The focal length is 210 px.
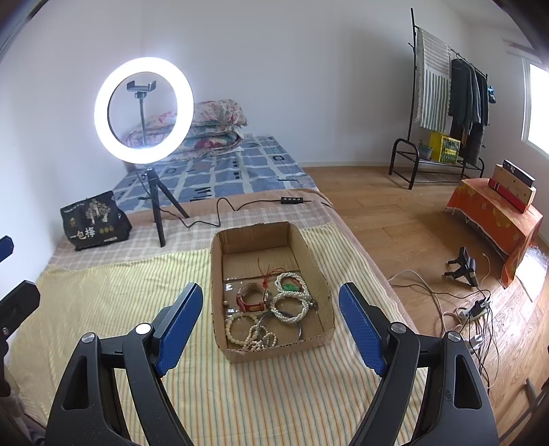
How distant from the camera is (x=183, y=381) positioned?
22.8 cm

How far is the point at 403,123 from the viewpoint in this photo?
170.6 centimetres

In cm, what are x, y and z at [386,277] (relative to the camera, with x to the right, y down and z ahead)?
(47.9, 23.0, 79.4)

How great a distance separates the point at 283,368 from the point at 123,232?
21.38 inches

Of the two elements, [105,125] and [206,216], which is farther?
[206,216]

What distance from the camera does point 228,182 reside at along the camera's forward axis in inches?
32.91

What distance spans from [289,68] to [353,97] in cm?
61.1

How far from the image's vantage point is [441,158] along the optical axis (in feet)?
4.83

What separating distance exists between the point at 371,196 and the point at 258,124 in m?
1.02

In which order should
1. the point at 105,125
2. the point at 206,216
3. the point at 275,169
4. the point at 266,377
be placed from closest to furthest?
the point at 266,377
the point at 105,125
the point at 206,216
the point at 275,169

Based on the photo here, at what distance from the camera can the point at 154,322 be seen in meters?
0.07

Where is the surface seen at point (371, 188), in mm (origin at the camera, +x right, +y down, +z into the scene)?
(750, -270, 1505)

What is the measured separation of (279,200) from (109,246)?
0.55m

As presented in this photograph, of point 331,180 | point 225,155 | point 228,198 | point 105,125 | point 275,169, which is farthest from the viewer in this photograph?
point 331,180

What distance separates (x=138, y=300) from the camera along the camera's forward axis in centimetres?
34.4

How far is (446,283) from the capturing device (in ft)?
2.35

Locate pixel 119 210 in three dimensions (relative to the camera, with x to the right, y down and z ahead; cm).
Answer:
(-43.6, -3.8, 48.3)

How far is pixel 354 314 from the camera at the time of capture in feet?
0.29

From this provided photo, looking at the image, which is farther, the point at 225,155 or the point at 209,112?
the point at 225,155

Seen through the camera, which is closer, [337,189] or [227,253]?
[227,253]

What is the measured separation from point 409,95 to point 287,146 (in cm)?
141.2

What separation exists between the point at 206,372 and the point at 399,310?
13.96 inches

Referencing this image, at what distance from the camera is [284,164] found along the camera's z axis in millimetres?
1015
